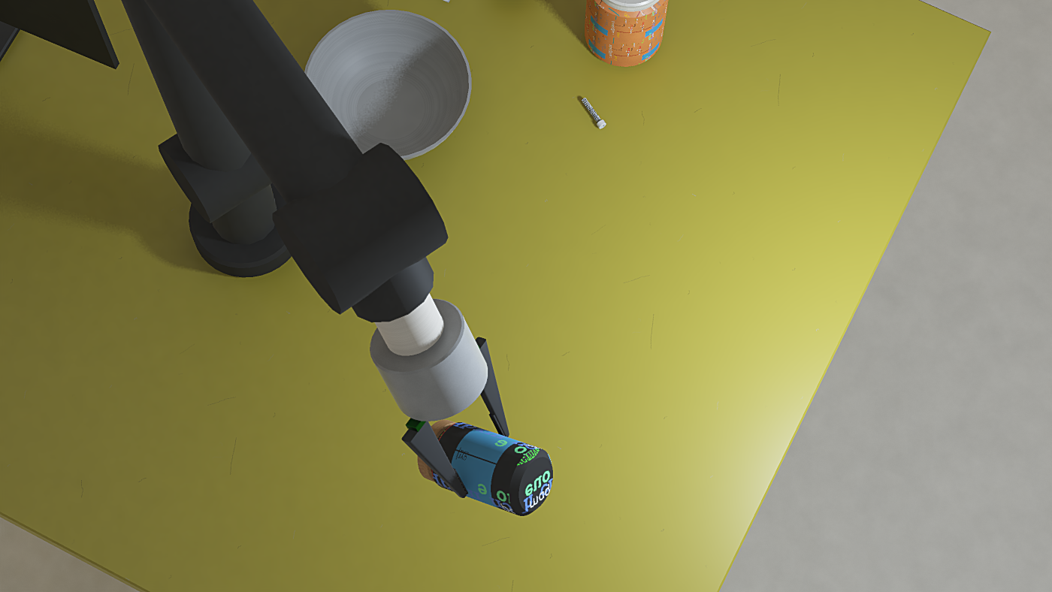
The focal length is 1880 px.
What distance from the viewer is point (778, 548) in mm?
2756

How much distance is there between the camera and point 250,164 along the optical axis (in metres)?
1.862

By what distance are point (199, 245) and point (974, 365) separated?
134.1cm

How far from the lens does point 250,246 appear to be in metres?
2.016

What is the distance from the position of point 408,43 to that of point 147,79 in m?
0.298

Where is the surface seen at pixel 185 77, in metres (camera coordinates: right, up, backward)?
(-0.305, 0.197, -1.691)

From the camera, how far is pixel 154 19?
1608 mm

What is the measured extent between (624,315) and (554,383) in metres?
0.108

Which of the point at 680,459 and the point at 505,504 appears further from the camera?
the point at 680,459

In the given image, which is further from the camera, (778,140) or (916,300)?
(916,300)

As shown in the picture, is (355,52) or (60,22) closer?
(60,22)

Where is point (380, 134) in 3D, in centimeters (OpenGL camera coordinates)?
(-16.2, 18.0, -209.9)

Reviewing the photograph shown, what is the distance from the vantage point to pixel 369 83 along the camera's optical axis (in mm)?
2122

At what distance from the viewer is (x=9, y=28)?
7.010 ft

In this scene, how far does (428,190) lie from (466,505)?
36.1cm

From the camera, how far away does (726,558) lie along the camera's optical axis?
193.4 centimetres

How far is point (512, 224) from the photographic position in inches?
81.35
